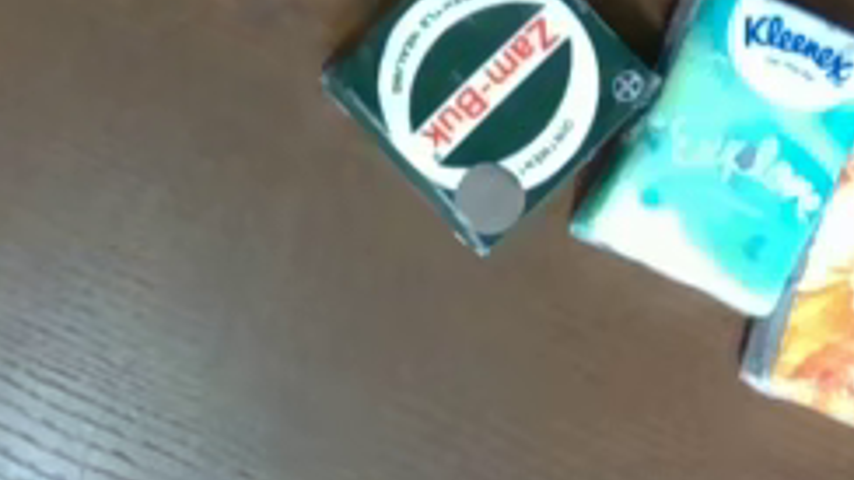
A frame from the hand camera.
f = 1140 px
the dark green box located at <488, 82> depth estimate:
28.4 cm
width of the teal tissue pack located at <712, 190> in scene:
4.8 cm
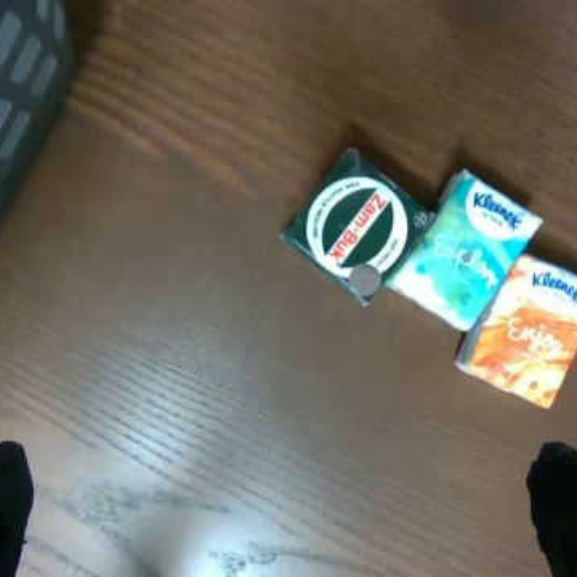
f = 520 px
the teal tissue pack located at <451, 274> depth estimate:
28.0 cm
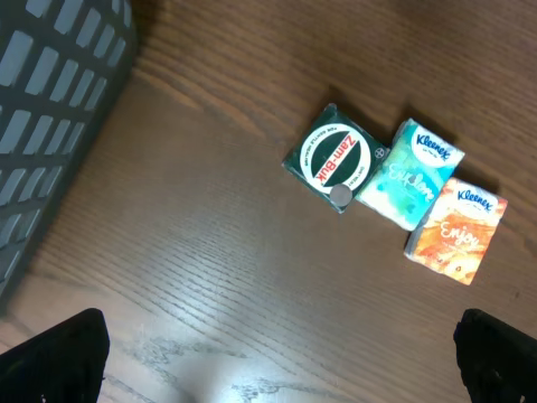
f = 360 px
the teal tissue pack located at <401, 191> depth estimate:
28.0 cm
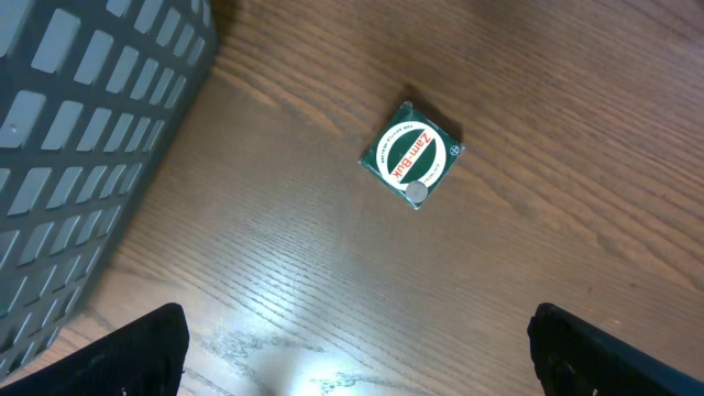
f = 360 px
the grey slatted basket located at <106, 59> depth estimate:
17.7 cm
